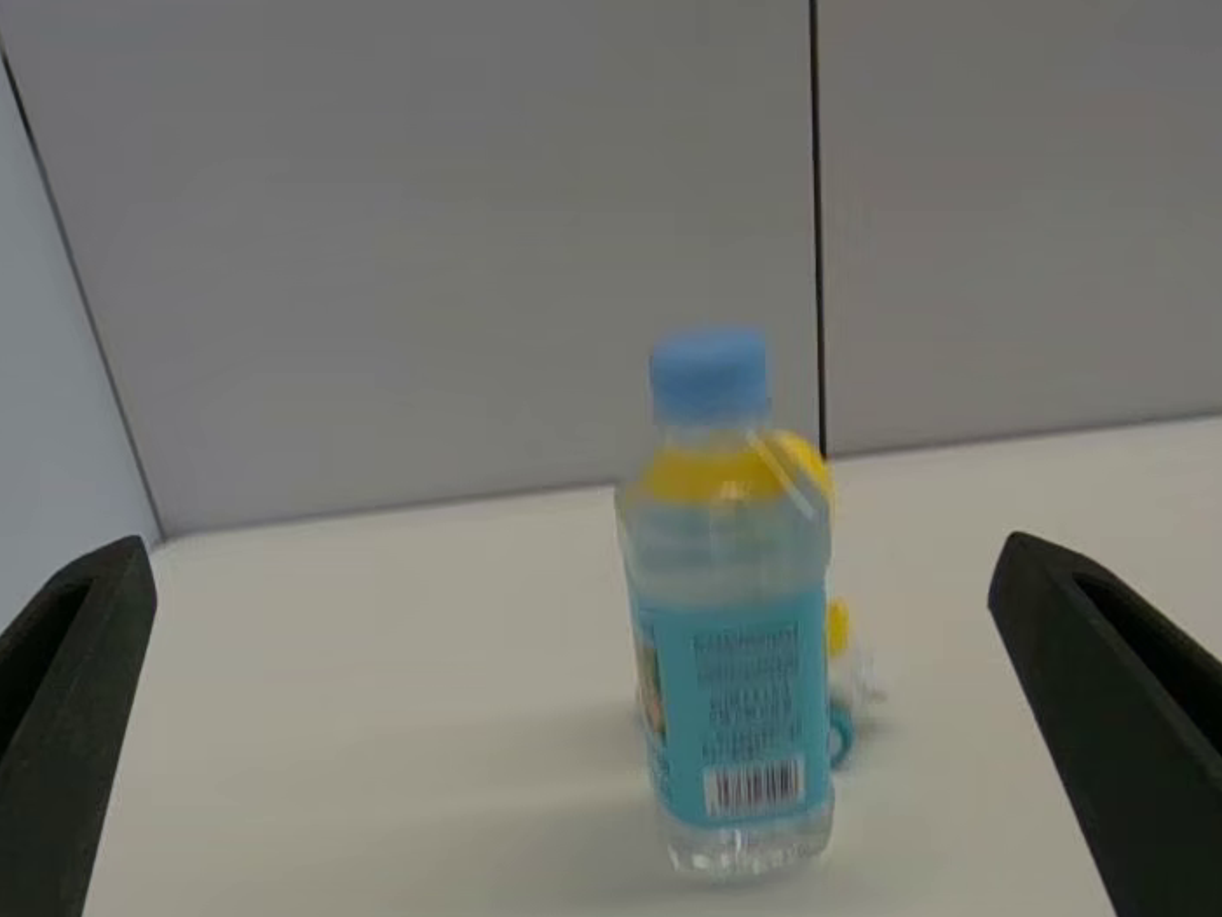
### How broad is the light blue cap?
3.2 centimetres

